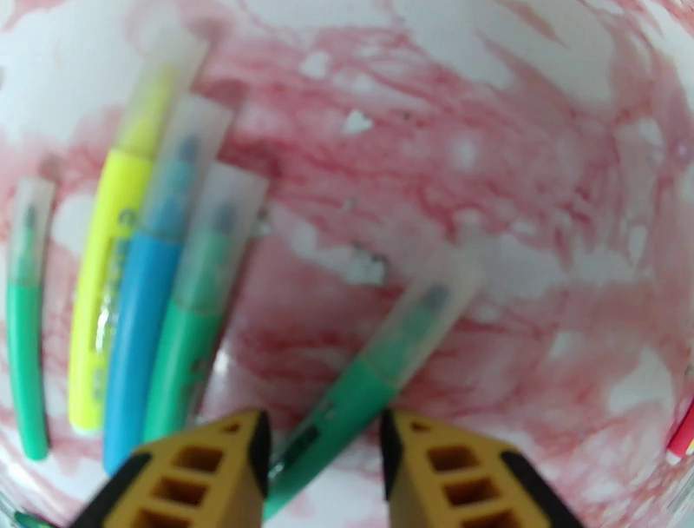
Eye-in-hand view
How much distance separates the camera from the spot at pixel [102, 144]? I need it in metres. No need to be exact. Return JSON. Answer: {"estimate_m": 0.09}
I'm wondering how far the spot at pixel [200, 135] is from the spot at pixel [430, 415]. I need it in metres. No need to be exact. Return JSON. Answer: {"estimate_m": 0.10}
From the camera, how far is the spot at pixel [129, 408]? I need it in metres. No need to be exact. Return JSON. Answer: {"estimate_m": 0.09}
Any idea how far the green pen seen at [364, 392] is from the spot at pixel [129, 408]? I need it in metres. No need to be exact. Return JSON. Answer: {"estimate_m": 0.07}
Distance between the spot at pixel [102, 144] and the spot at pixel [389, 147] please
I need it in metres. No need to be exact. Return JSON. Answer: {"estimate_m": 0.08}
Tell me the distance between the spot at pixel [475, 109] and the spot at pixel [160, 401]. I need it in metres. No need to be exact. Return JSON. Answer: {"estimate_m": 0.12}
